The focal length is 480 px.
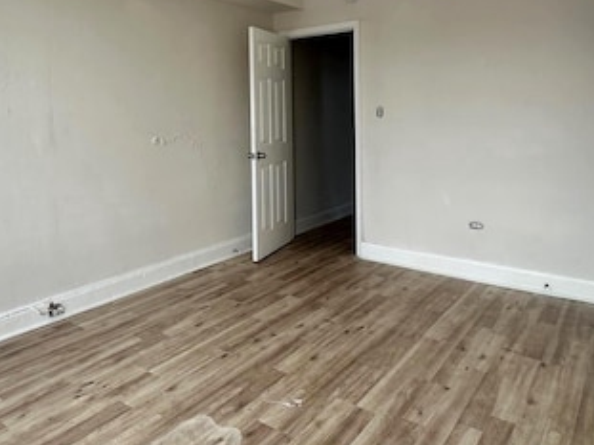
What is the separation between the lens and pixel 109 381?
257cm

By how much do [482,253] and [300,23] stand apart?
8.49 feet

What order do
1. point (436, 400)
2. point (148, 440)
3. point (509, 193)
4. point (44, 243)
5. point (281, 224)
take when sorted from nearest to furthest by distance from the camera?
point (148, 440) → point (436, 400) → point (44, 243) → point (509, 193) → point (281, 224)

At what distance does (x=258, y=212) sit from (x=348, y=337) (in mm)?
1645

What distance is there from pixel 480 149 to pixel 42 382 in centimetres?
337

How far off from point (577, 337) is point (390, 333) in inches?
42.1

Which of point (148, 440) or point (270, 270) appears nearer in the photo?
point (148, 440)

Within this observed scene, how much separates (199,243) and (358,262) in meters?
1.41

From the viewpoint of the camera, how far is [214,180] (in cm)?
427

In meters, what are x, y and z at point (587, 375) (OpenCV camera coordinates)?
(1.42, 0.71, 2.83)

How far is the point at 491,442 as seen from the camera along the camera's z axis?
228 cm

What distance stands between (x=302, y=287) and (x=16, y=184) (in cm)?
219

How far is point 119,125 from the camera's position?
10.9 feet

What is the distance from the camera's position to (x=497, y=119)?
3.81 meters

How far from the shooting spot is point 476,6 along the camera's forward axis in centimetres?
367

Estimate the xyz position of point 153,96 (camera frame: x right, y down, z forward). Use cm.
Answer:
(-113, -99, 354)

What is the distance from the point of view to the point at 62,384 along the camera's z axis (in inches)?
98.8

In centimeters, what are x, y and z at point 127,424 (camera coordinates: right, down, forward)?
(-77, 85, 225)

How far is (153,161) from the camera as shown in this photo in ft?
12.0

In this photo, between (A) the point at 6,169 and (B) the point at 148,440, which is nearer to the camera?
(B) the point at 148,440

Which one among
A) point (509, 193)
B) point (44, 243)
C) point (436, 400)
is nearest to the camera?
point (436, 400)

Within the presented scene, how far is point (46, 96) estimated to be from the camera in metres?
2.84

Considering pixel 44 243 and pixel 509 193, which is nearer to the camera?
pixel 44 243
